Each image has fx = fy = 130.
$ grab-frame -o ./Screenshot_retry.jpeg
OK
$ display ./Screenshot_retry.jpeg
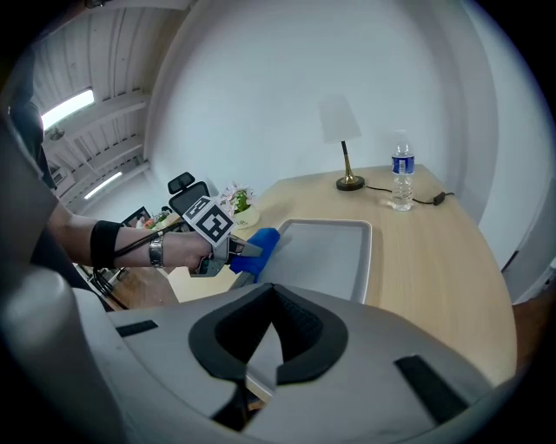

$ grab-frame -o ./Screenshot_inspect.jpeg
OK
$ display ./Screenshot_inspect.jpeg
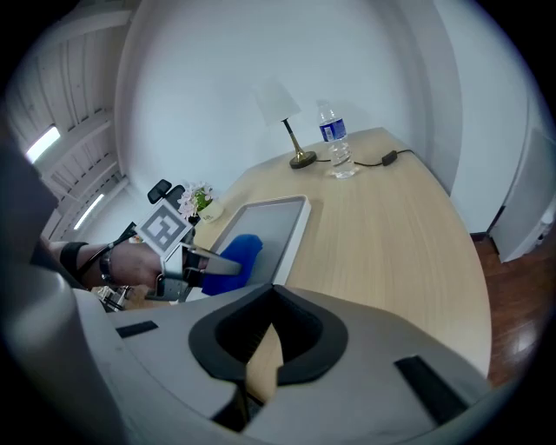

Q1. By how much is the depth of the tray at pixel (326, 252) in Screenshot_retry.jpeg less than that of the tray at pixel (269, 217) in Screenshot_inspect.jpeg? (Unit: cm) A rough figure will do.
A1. 8 cm

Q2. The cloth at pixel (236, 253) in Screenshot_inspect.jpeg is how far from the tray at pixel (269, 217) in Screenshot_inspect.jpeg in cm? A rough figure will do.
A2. ~15 cm

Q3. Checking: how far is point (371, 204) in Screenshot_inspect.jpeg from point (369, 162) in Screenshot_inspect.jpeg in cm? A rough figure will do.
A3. ~20 cm

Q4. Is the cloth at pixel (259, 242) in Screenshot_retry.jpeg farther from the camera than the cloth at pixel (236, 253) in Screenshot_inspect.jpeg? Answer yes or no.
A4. yes

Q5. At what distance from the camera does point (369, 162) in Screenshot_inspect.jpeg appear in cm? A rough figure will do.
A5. ~35 cm

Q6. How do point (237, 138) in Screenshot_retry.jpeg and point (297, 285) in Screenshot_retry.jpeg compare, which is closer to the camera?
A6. point (297, 285) in Screenshot_retry.jpeg

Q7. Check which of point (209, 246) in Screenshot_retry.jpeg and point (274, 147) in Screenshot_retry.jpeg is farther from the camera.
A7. point (274, 147) in Screenshot_retry.jpeg

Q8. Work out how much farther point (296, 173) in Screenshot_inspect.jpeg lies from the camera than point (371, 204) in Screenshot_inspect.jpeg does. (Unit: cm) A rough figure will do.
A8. ~29 cm

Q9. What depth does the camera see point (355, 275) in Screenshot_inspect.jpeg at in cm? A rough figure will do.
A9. ~17 cm

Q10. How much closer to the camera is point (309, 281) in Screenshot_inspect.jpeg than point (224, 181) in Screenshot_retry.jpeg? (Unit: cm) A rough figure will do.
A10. 123 cm

